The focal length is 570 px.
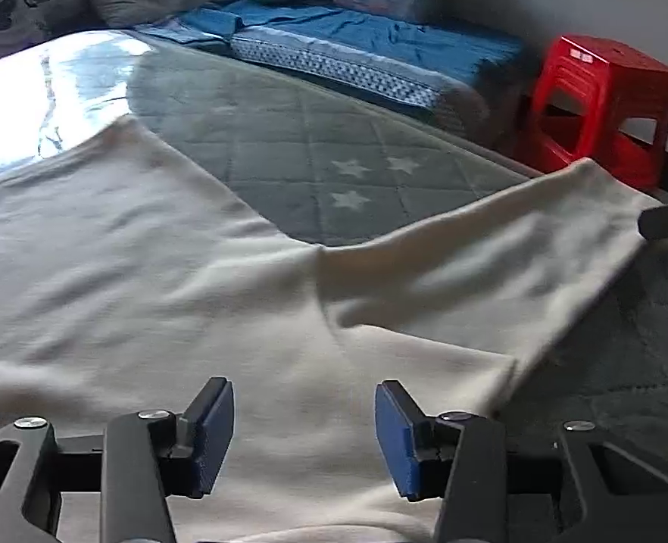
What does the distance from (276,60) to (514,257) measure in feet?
4.887

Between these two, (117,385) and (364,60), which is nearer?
(117,385)

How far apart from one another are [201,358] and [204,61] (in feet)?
1.277

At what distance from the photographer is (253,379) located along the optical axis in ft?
0.705

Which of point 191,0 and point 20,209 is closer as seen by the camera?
point 20,209

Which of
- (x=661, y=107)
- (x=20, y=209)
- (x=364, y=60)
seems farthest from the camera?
(x=364, y=60)

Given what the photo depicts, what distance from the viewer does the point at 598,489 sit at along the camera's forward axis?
0.074 m

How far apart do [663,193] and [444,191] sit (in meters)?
1.857

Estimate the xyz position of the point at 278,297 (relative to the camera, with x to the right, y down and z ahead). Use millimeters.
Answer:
(-25, 12, 251)

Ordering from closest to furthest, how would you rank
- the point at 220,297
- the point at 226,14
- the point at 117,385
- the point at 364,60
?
the point at 117,385 < the point at 220,297 < the point at 364,60 < the point at 226,14

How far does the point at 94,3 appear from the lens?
5.868 feet

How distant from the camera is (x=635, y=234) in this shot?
1.053 feet

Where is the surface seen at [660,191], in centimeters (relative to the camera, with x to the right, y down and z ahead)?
(120.6, -28.5, 180.0)

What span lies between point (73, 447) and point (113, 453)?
0.012m

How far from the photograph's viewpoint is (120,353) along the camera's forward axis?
0.718ft

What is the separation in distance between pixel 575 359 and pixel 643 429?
0.048 meters

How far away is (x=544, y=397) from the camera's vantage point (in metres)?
0.225

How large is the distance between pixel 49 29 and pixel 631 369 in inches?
81.87

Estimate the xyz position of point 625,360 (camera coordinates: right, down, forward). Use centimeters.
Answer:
(14.2, 4.3, 24.5)

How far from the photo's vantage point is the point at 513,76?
1667 mm

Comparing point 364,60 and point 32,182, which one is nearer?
point 32,182

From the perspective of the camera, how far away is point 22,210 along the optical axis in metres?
0.294

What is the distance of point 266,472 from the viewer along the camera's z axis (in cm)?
18.4
